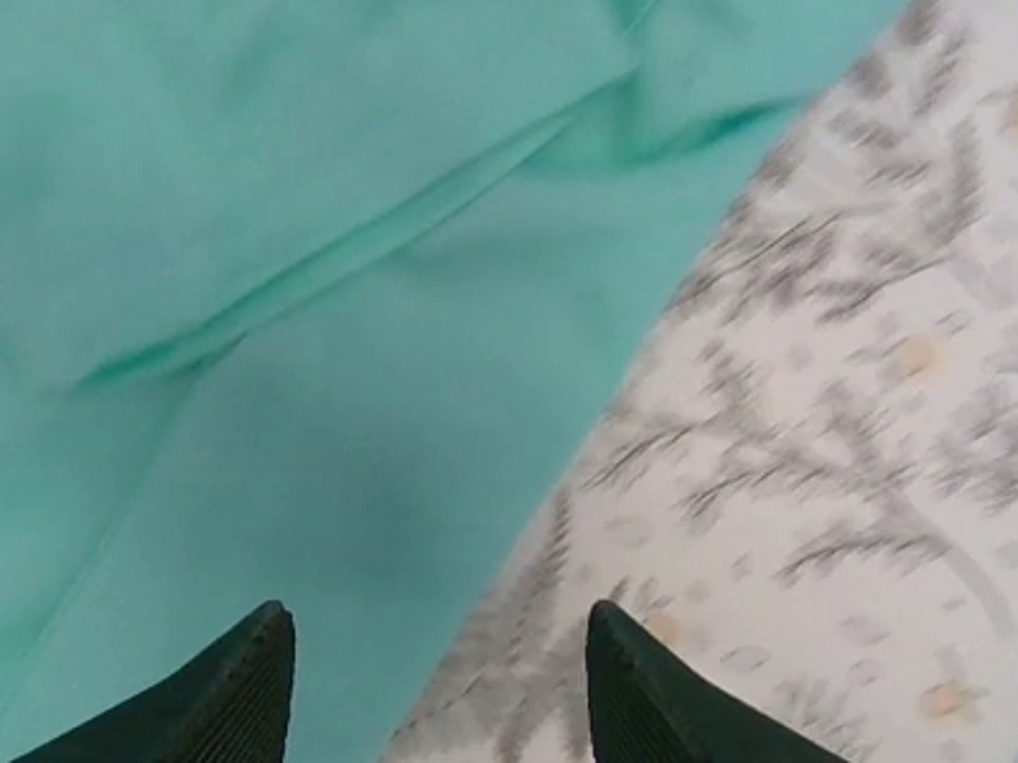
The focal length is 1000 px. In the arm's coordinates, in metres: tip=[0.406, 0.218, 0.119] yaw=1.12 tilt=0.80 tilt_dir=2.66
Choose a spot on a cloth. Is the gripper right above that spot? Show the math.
Cloth: at (13, 158)
Going straight down, the gripper lands at: (430, 544)
Offset right in the picture ≈ -0.099 m
Offset up in the picture ≈ 0.092 m
Picture right, in the arm's axes = (cos(yaw), sin(yaw)) = (cos(1.12), sin(1.12)) = (0.436, 0.900)
Picture up, in the arm's axes = (-sin(yaw), cos(yaw)) = (-0.900, 0.436)
Move = offset right × picture right + offset up × picture up = -0.099 × (0.436, 0.900) + 0.092 × (-0.900, 0.436) = (-0.126, -0.049) m
New position = tip + move = (0.406, 0.218) + (-0.126, -0.049) = (0.280, 0.169) m
Distance to move = √((-0.126)² + (-0.049)²) = 0.135 m
Lined up (within 0.02 m)? 0.135 ≥ 0.02, so no
